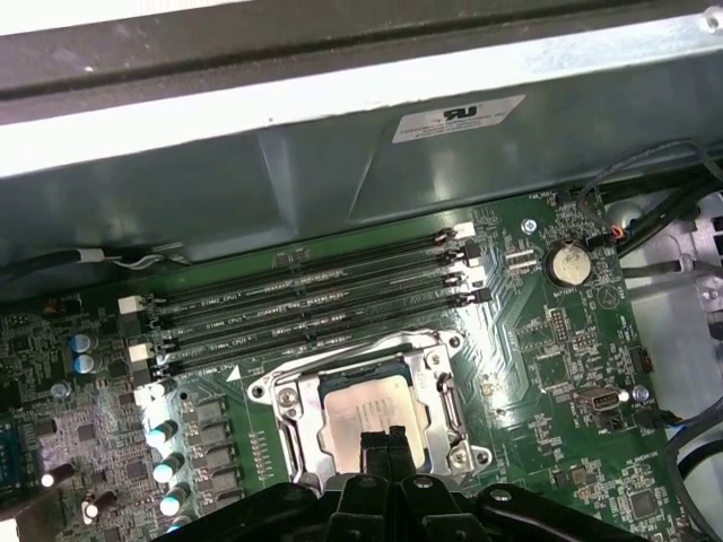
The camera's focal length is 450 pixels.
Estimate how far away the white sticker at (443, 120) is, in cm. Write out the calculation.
Physical span ≈ 2.9 cm
Endpoints: (397, 129), (512, 108)
Apparent span = sqrt((512 - 397)^2 + (129 - 108)^2) = 117 px
Depth = focal length * physical span / apparent span = 450 * 2.9 / 117 = 11.2 cm
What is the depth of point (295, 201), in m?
0.148
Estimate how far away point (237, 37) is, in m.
0.062
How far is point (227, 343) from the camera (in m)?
0.202
